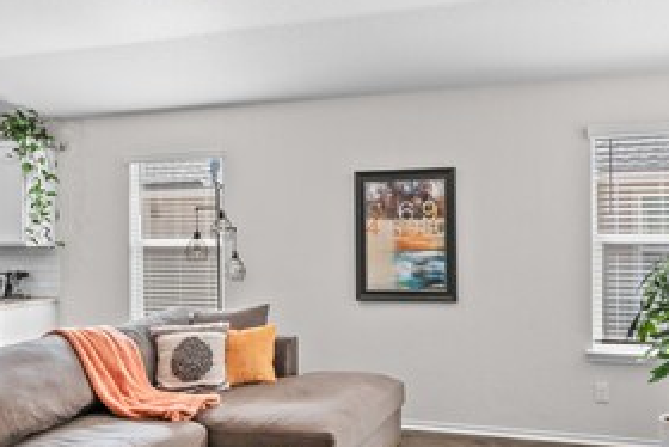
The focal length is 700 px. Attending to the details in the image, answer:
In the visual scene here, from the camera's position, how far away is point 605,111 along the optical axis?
4.53m

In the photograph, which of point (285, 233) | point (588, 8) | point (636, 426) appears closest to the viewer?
point (588, 8)

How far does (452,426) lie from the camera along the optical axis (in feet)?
15.9

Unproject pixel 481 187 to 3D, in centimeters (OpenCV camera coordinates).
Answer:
(102, -24, 482)

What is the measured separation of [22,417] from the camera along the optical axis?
10.8 feet

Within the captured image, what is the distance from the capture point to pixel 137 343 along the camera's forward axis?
4238mm

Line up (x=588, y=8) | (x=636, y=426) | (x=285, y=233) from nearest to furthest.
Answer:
(x=588, y=8) < (x=636, y=426) < (x=285, y=233)

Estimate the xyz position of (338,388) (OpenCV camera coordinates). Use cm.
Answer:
(3, 96, 404)

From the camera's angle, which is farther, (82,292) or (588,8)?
(82,292)

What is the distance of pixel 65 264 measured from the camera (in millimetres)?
6137

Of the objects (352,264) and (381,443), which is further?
(352,264)

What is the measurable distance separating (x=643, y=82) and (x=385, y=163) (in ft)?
5.88

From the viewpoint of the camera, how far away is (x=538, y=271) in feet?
15.3

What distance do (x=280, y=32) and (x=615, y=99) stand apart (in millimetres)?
2185

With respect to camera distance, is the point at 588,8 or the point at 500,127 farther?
the point at 500,127

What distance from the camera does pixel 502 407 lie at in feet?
15.5

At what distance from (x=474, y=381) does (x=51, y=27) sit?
354 centimetres

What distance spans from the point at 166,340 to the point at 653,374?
2.85 metres

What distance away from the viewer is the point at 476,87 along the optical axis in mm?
4837

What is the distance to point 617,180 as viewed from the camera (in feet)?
14.9

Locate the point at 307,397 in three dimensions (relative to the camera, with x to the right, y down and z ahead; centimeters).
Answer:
(-15, 97, 385)

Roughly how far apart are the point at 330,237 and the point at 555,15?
2.24 m

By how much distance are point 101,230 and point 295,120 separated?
1.98 meters
